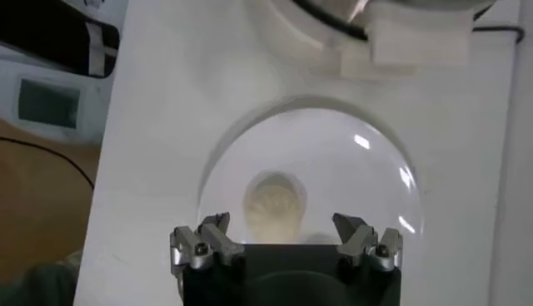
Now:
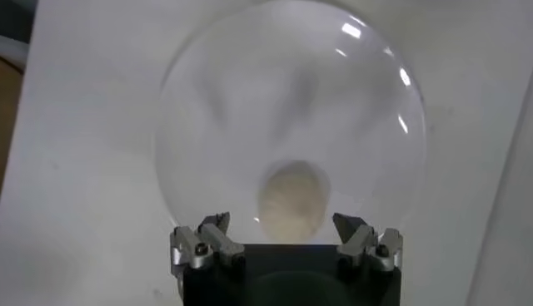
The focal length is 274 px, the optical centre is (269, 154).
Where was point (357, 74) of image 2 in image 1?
[359, 157]
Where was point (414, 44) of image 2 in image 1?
[403, 124]
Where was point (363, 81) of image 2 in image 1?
[365, 162]
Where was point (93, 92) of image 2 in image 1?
[147, 193]
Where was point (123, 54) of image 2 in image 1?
[169, 160]
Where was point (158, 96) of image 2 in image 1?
[199, 190]
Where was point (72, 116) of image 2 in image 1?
[131, 215]
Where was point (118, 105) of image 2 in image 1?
[167, 201]
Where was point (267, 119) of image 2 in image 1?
[289, 201]
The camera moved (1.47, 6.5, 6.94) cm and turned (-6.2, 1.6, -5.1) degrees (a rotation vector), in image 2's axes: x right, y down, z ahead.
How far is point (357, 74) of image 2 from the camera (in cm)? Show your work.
Match in image 1: (359, 157)
Lens distortion: small
Corrected for the turn = (359, 157) rotated by (6.2, -1.6, 5.1) degrees = (352, 135)
Shift in y = 135 − 74 = 61 px
Pixels from centre = 135 − 154 = -19 px
Depth = (focal length × move down − pixels from centre × move ahead) / shift = (274 × 6.5 − (-19) × 6.94) / 61 = (1781 − (-131.86)) / 61 = 1912.86 / 61 = 31.4 cm
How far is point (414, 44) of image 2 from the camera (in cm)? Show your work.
Match in image 1: (403, 124)
Lens distortion: small
Corrected for the turn = (403, 124) rotated by (6.2, -1.6, 5.1) degrees = (399, 106)
Shift in y = 106 − 44 = 62 px
Pixels from centre = 106 − 154 = -48 px
Depth = (focal length × move down − pixels from centre × move ahead) / shift = (274 × 6.5 − (-48) × 6.94) / 62 = (1781 − (-333.12)) / 62 = 2114.12 / 62 = 34.1 cm
